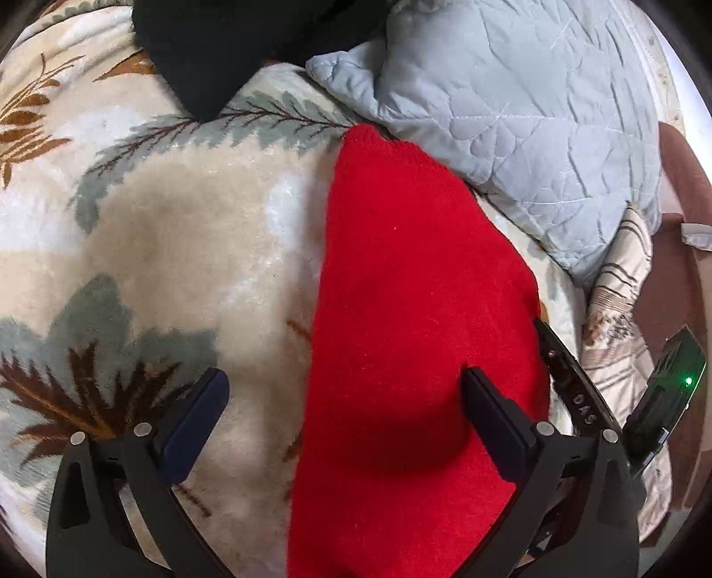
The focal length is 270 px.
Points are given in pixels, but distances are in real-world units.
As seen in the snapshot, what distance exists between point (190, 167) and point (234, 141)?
3.2cm

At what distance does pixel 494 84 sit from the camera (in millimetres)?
132

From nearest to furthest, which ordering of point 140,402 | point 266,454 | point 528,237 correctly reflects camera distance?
point 140,402
point 266,454
point 528,237

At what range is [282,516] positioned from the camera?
10.1 centimetres

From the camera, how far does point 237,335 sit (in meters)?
0.12

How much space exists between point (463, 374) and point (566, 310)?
0.33 metres

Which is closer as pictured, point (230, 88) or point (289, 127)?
point (230, 88)

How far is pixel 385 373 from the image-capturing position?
0.10 meters

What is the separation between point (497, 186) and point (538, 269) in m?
0.14

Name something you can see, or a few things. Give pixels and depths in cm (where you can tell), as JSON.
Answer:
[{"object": "patterned blanket", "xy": [178, 249], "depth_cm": 11.0}, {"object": "red knitted garment", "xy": [414, 285]}]

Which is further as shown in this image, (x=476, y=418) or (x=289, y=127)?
(x=289, y=127)

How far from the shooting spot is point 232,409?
0.11 m

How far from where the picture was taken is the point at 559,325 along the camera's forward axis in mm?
275

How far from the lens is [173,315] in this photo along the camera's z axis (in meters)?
0.10

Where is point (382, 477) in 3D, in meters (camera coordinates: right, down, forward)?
(0.014, 0.067, 0.081)

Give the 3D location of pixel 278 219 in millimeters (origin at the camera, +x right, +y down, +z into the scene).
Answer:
(-34, -37, 136)

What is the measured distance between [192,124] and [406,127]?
0.14m

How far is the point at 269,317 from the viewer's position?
0.406 feet
